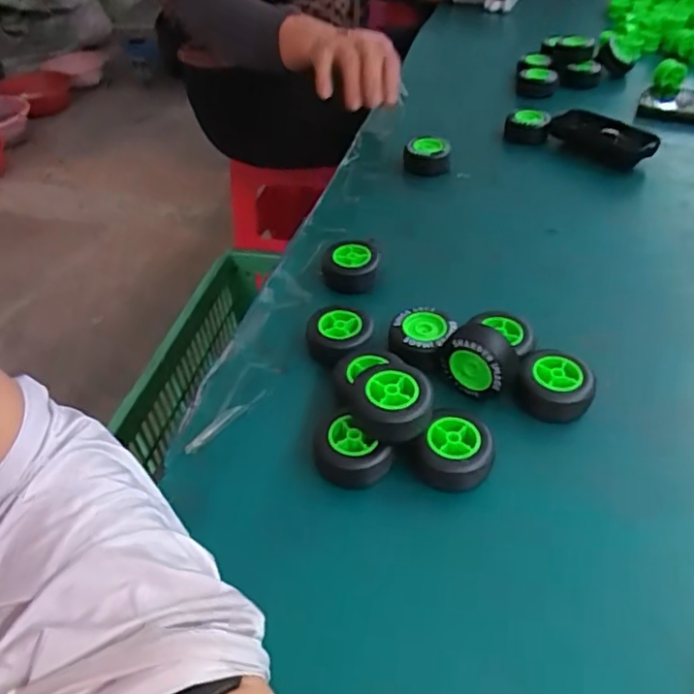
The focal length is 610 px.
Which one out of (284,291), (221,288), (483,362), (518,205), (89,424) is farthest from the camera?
(221,288)

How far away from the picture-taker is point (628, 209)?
576 mm

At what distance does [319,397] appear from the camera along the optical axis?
40.5 cm

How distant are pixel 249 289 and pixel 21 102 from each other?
2.012 metres

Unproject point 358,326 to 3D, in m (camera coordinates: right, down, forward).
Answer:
(0.008, -0.015, 0.434)

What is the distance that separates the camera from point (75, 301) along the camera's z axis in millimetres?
1892

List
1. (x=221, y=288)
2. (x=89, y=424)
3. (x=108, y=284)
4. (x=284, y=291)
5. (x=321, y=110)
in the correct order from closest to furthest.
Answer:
(x=89, y=424), (x=284, y=291), (x=321, y=110), (x=221, y=288), (x=108, y=284)

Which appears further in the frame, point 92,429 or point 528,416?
point 528,416

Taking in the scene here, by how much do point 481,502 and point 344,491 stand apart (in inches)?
3.20

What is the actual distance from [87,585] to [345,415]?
16.8 centimetres

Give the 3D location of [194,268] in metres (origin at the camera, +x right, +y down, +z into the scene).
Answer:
(-0.430, -0.223, 1.724)

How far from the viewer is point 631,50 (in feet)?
2.819

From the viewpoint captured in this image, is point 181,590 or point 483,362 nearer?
point 181,590

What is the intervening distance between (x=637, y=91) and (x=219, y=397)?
2.342 feet

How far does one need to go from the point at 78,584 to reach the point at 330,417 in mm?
172

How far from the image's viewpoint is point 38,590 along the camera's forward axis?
263 mm

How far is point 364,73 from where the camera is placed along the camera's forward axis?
2.079 feet

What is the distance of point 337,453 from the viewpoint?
1.176 ft

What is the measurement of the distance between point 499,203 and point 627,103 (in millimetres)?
365

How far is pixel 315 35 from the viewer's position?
2.204 ft

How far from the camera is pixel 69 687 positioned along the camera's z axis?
22.5 centimetres

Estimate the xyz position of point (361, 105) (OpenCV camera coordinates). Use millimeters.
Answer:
(15, -264, 668)

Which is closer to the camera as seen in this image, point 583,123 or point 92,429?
point 92,429
